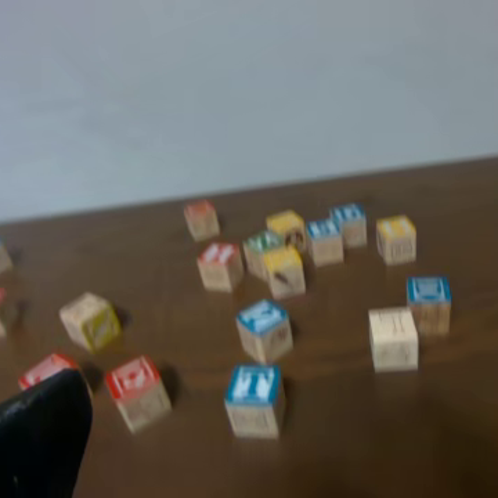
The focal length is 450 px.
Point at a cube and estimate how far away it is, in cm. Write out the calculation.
Pixel: (256, 399)
Edge pixels: (255, 365), (255, 436)
Size in the image = 436 − 365 = 71 px
Actual size ≈ 4.3 cm
Distance from the camera = focal length × actual size / size in the image = 450 × 4.3 / 71 = 27.3 cm
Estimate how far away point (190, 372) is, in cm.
33.6
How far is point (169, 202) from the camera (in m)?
0.606
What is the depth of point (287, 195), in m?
0.587
